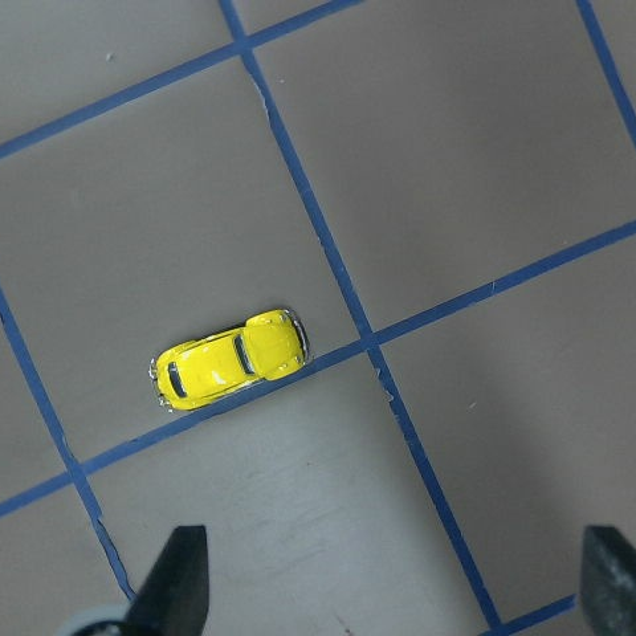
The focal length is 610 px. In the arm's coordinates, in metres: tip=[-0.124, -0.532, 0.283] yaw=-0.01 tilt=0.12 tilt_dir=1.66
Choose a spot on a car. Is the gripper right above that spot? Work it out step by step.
Car: at (199, 371)
Where the gripper would land: (368, 400)
Error right in the picture ≈ -0.115 m
Error up in the picture ≈ 0.027 m
Picture right, in the arm's axes = (cos(yaw), sin(yaw)) = (cos(-0.01), sin(-0.01)) = (1.000, -0.010)
Picture up, in the arm's axes = (-sin(yaw), cos(yaw)) = (0.010, 1.000)
Move = error right × picture right + error up × picture up = -0.115 × (1.000, -0.010) + 0.027 × (0.010, 1.000) = (-0.115, 0.028) m
Target = tip + move = (-0.124, -0.532) + (-0.115, 0.028) = (-0.239, -0.504) m
Distance to move = √((-0.115)² + 0.028²) = 0.118 m
Lined up (within 0.02 m)? 0.118 ≥ 0.02, so no
